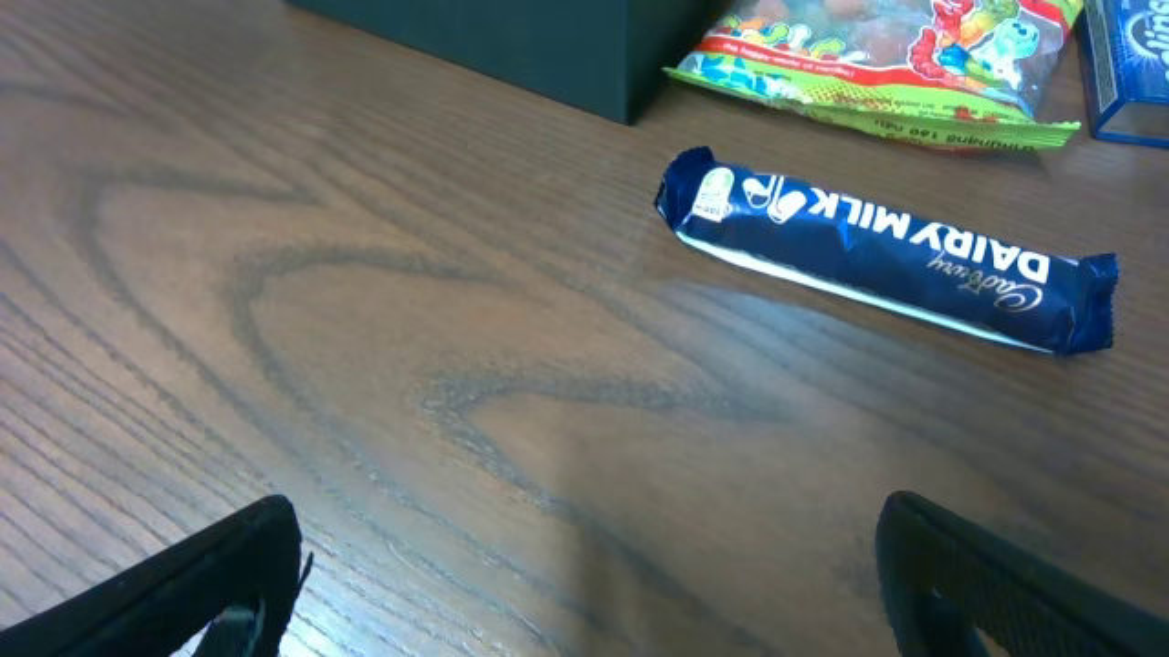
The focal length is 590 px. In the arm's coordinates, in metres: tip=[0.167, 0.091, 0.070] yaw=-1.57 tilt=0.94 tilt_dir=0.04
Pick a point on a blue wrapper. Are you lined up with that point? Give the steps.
Blue wrapper: at (826, 239)
Going straight down, the gripper lands at: (595, 592)
Offset right in the picture: about 0.075 m
Offset up in the picture: about 0.102 m
Picture right, in the arm's axes = (cos(yaw), sin(yaw)) = (cos(-1.57), sin(-1.57)) = (0.001, -1.000)
Picture up, in the arm's axes = (-sin(yaw), cos(yaw)) = (1.000, 0.001)
Move = offset right * picture right + offset up * picture up = 0.075 * (0.001, -1.000) + 0.102 * (1.000, 0.001) = (0.102, -0.075) m
Target = tip + move = (0.167, 0.091) + (0.102, -0.075) = (0.269, 0.016) m
Length of the move = sqrt(0.102^2 + (-0.075)^2) = 0.127 m
Lined up (within 0.02 m)? 0.127 >= 0.02, so no
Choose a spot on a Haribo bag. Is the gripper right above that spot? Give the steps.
Haribo bag: at (923, 72)
Going straight down, the gripper lands at: (595, 592)
Offset right in the picture: about 0.125 m
Offset up in the picture: about 0.178 m
Picture right, in the arm's axes = (cos(yaw), sin(yaw)) = (cos(-1.57), sin(-1.57)) = (0.001, -1.000)
Picture up, in the arm's axes = (-sin(yaw), cos(yaw)) = (1.000, 0.001)
Move = offset right * picture right + offset up * picture up = 0.125 * (0.001, -1.000) + 0.178 * (1.000, 0.001) = (0.178, -0.125) m
Target = tip + move = (0.167, 0.091) + (0.178, -0.125) = (0.345, -0.034) m
Length of the move = sqrt(0.178^2 + (-0.125)^2) = 0.218 m
Lined up (within 0.02 m)? 0.218 >= 0.02, so no
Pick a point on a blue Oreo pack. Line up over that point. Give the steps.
Blue Oreo pack: at (1122, 93)
Going straight down, the gripper lands at: (595, 592)
Offset right in the picture: about 0.198 m
Offset up in the picture: about 0.170 m
Picture right, in the arm's axes = (cos(yaw), sin(yaw)) = (cos(-1.57), sin(-1.57)) = (0.001, -1.000)
Picture up, in the arm's axes = (-sin(yaw), cos(yaw)) = (1.000, 0.001)
Move = offset right * picture right + offset up * picture up = 0.198 * (0.001, -1.000) + 0.170 * (1.000, 0.001) = (0.170, -0.198) m
Target = tip + move = (0.167, 0.091) + (0.170, -0.198) = (0.337, -0.107) m
Length of the move = sqrt(0.170^2 + (-0.198)^2) = 0.261 m
Lined up before the move (within 0.02 m)? 0.261 >= 0.02, so no
